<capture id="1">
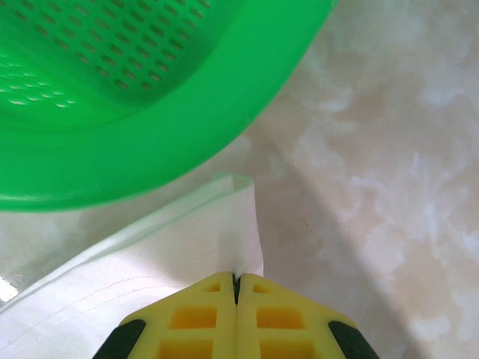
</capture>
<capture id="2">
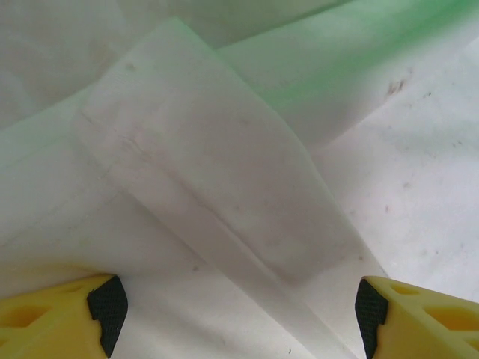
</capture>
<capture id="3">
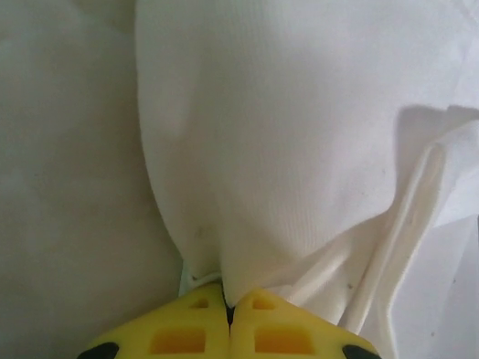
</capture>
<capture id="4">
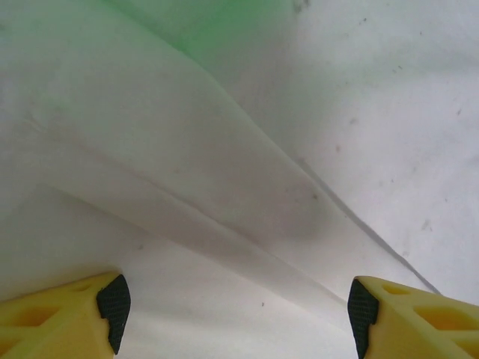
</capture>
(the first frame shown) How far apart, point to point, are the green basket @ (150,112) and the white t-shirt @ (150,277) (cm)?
10 cm
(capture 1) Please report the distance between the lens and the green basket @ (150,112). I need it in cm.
About 7 cm from the camera.
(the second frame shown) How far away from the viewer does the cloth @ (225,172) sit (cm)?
The depth is 11 cm.
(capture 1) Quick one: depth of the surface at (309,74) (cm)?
About 16 cm from the camera.
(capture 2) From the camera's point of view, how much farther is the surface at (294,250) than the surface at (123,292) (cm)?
2 cm.
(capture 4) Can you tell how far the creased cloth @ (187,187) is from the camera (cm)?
Roughly 10 cm.
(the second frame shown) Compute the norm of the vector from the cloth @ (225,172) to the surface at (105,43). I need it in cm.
About 6 cm.
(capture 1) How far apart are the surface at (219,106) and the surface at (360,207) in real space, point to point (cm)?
That's roughly 13 cm.
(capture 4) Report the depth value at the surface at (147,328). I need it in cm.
Close to 10 cm.
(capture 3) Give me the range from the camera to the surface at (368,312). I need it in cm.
Roughly 16 cm.
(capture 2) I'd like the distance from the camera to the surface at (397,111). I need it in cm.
Roughly 14 cm from the viewpoint.
